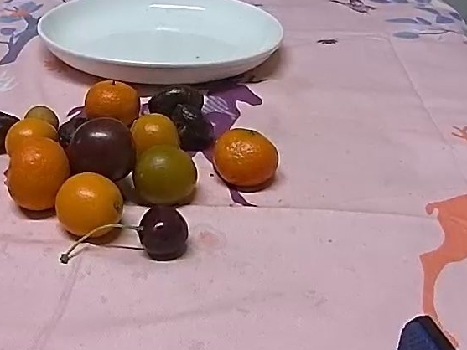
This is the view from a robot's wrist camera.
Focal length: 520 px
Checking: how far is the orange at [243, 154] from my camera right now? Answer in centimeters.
Roughly 33.4 cm
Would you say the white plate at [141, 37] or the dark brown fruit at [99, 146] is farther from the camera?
The white plate
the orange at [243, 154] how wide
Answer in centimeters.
Roughly 4.3 cm
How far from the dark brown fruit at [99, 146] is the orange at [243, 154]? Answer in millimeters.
Roughly 94 mm
